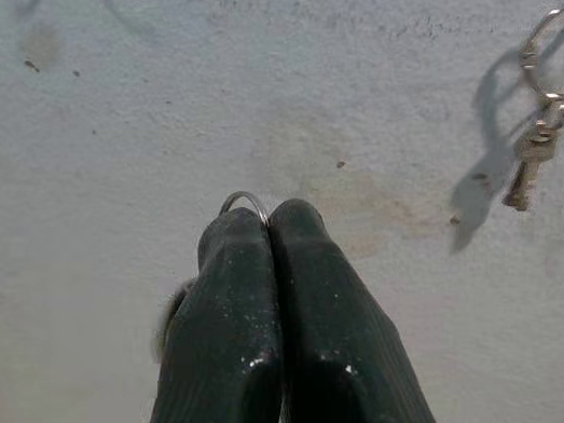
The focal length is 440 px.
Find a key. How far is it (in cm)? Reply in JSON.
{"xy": [536, 149], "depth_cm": 19.3}
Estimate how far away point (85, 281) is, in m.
0.300
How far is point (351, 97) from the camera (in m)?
0.210
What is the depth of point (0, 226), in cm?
29.7
